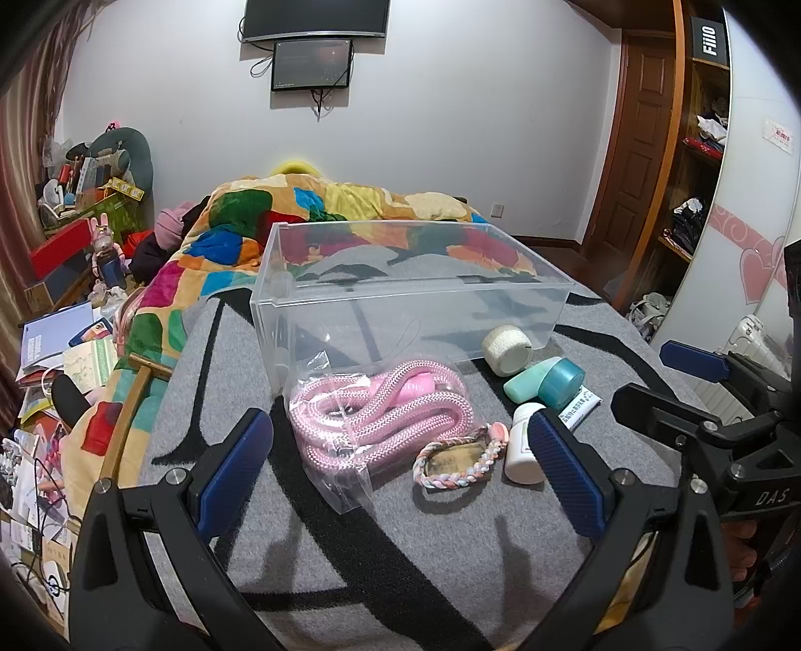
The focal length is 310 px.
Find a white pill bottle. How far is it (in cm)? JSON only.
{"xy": [520, 450], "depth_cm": 15.2}
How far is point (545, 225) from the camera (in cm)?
214.0
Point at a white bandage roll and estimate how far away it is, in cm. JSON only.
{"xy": [506, 349], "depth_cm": 22.2}
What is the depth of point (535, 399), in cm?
21.8
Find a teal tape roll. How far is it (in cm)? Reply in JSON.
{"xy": [560, 383], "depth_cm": 19.7}
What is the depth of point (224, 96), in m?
1.069
